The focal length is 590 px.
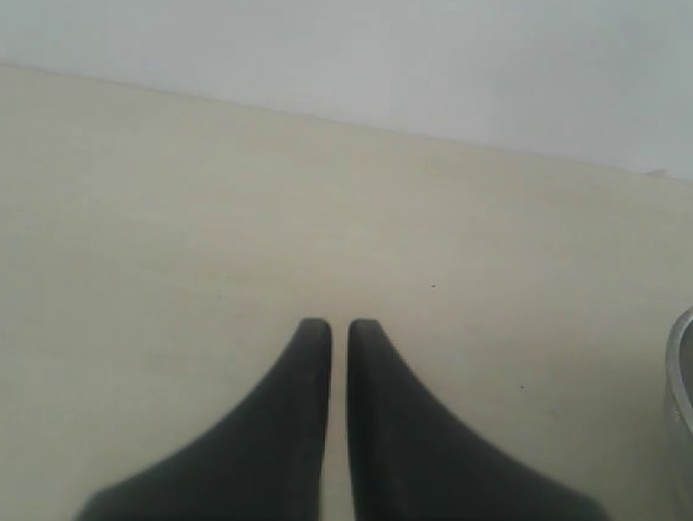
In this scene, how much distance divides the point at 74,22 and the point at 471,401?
519 millimetres

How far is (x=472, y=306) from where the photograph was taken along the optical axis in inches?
16.62

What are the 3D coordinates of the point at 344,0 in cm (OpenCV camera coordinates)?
(-0.2, -24.9, 55.5)

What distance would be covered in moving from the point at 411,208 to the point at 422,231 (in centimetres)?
3.6

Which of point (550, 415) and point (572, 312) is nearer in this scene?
point (550, 415)

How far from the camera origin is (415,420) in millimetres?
84

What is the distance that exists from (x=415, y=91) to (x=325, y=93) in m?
0.10

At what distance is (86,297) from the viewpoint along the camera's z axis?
1.213 ft

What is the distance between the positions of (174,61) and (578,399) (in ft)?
1.60

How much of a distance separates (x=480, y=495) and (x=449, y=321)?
1.125ft

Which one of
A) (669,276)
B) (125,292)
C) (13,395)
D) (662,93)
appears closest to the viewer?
(13,395)

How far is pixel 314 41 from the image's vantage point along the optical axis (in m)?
0.58

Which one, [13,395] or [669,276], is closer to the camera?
[13,395]

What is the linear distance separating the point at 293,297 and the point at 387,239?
0.358 feet

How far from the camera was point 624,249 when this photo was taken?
0.52m

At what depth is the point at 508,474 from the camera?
0.07 m

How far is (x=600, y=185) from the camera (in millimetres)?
621

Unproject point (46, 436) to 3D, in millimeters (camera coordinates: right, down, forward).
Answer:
(-144, 84, 292)

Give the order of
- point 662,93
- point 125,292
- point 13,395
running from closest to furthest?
point 13,395 < point 125,292 < point 662,93

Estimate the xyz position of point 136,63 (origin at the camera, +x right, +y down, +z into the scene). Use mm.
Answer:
(-217, -204, 602)

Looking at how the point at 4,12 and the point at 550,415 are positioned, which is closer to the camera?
the point at 550,415

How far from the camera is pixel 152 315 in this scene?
0.37m

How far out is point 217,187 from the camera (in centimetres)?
49.5
